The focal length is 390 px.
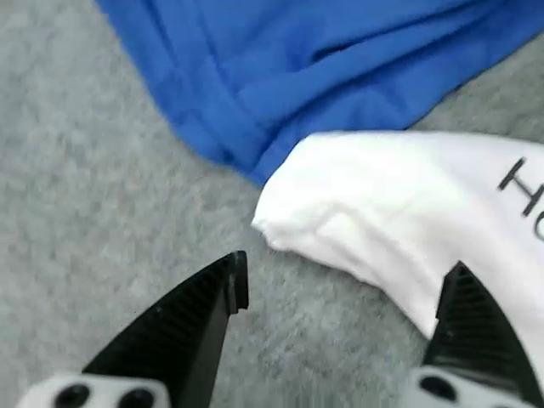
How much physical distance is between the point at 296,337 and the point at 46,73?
6.29 inches

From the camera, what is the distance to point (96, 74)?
0.16 meters

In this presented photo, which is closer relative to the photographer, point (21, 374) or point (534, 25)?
point (534, 25)

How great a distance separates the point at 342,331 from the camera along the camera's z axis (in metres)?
0.18

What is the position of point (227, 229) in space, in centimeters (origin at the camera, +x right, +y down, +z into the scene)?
(-1.5, 1.3, 17.1)

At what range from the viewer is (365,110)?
15.7 cm

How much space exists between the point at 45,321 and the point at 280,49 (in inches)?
6.42

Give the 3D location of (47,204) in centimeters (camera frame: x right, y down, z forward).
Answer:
(-9.6, 0.2, 17.3)

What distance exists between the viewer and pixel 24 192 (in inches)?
6.85

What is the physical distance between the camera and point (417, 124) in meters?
0.16

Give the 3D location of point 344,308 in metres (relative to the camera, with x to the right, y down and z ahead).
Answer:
(0.038, 0.049, 0.177)

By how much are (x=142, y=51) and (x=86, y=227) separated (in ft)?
0.26

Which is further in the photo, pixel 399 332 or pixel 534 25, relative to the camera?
pixel 399 332

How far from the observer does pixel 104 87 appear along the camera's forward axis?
0.541 ft

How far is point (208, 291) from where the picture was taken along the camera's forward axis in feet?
0.35

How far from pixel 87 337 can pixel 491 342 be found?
169 millimetres

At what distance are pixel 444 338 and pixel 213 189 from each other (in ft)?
0.35

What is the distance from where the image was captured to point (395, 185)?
5.63 inches

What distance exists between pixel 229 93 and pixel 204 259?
0.241 ft

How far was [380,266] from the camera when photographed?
0.15 m
